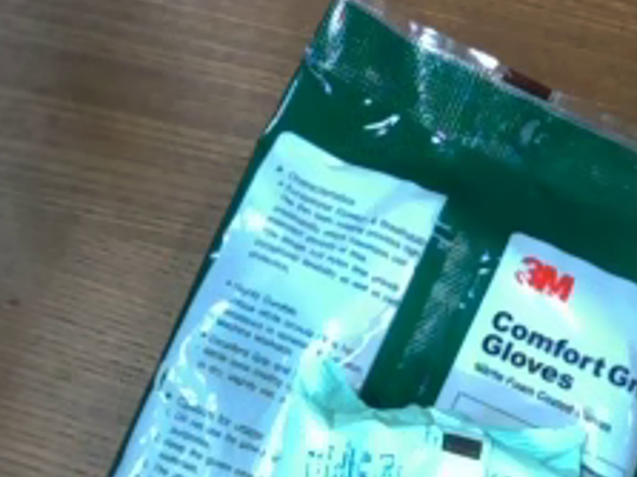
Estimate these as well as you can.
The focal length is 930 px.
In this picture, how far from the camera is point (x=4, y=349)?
0.269 metres
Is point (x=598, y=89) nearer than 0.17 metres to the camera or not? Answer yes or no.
no
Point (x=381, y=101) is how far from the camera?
0.271 metres
